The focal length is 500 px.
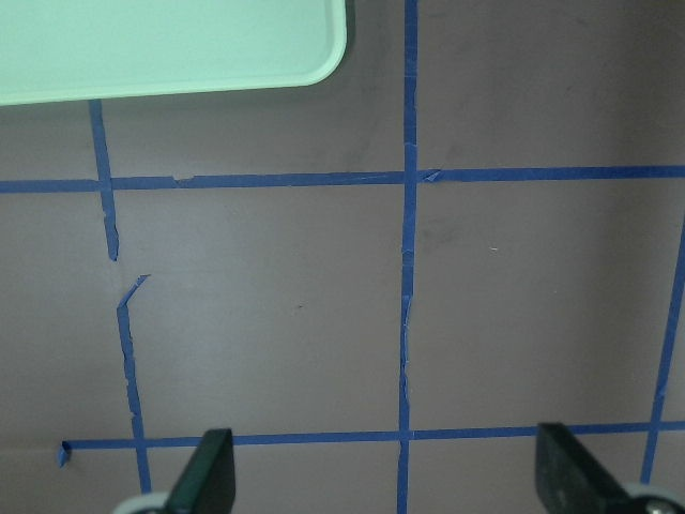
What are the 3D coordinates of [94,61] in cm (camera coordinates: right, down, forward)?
(-18.5, -14.7, 36.8)

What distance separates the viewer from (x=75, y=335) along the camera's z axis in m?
0.428

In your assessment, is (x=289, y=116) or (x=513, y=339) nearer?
(x=289, y=116)

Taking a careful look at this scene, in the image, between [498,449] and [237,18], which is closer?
[237,18]

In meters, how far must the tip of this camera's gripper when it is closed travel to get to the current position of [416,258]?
0.270

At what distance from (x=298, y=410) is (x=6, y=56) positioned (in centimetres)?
36.7

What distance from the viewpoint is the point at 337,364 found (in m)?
0.444

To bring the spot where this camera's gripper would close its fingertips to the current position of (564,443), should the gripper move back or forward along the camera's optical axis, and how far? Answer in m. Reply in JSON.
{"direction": "back", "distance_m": 0.030}

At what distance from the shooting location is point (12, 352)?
0.430 meters

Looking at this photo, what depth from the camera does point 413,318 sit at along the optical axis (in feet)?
1.425

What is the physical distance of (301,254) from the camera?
0.416 m

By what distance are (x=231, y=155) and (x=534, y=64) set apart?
0.804 feet

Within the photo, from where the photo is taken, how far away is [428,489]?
482 millimetres

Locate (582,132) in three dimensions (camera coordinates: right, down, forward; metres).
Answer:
(0.191, -0.101, 0.397)

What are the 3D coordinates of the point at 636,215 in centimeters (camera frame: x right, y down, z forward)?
(24.5, -3.6, 41.6)

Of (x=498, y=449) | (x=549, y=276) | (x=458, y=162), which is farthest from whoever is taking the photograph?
(x=498, y=449)

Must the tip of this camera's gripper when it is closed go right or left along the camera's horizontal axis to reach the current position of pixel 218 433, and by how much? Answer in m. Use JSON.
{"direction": "left", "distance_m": 0.048}

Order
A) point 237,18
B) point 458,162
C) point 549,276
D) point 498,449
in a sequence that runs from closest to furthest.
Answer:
point 237,18
point 458,162
point 549,276
point 498,449

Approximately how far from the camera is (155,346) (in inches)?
17.05

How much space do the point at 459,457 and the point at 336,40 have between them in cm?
38.5

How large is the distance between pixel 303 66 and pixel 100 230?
210 millimetres

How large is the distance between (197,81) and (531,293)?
1.060 ft

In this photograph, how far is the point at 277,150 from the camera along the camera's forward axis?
392 mm

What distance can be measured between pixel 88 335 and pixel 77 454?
122 millimetres

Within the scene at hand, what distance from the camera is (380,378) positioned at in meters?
0.449

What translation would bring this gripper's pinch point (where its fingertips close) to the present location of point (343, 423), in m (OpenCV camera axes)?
(-0.013, 0.095, 0.299)

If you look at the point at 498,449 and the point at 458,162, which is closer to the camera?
the point at 458,162
